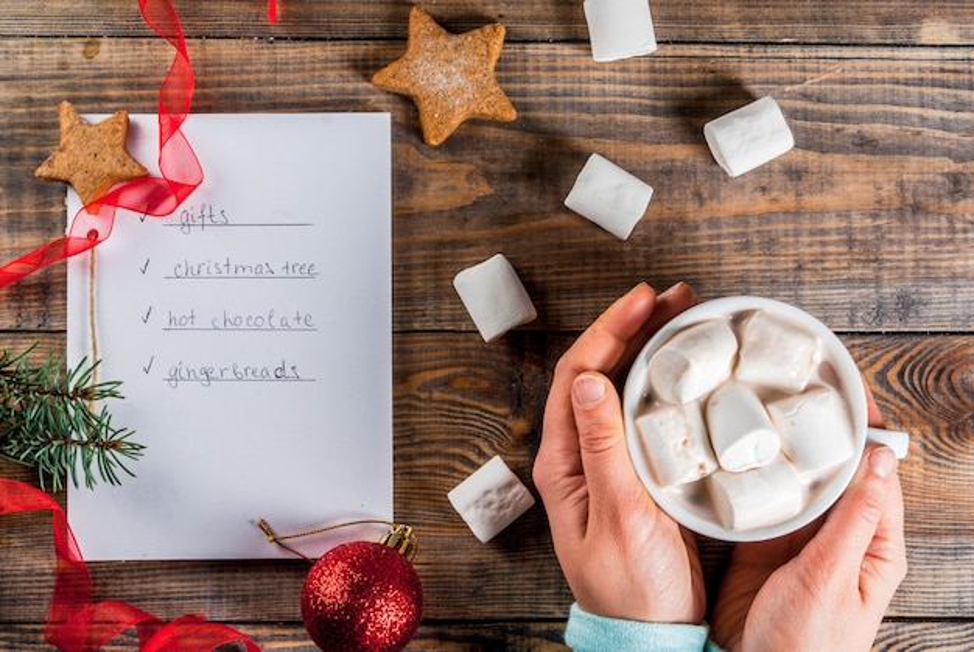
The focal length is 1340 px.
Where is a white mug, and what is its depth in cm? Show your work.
Position in the image: (816, 492)
Edge pixels: (629, 445), (865, 402)
Size in pixels = √((865 - 629)² + (445 - 402)²) = 240 px
Real size ≈ 10.1 cm
Distance = focal length × real size / size in pixels = 1340 × 10.1 / 240 = 56.4 cm
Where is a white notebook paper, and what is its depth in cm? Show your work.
Position in the image: (246, 341)
Edge pixels: (199, 556), (293, 114)
Size in pixels = √((293 - 199)² + (556 - 114)²) = 452 px
Real size ≈ 21.7 cm
Distance = focal length × real size / size in pixels = 1340 × 21.7 / 452 = 64.3 cm
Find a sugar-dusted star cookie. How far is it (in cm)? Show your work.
Position in the image: (448, 77)
Edge pixels: (406, 50), (515, 117)
Size in pixels = √((515 - 406)² + (117 - 50)²) = 128 px
Real size ≈ 6.0 cm
Distance = focal length × real size / size in pixels = 1340 × 6.0 / 128 = 62.8 cm
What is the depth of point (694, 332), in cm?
55.6
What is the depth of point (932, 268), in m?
0.643
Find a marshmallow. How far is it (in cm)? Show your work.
Position in the image: (756, 495)
Edge pixels: (713, 503), (803, 489)
Size in pixels = √((803 - 713)² + (503 - 489)²) = 91 px
Real size ≈ 3.8 cm
Distance = focal length × real size / size in pixels = 1340 × 3.8 / 91 = 56.0 cm
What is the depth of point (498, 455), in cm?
64.2
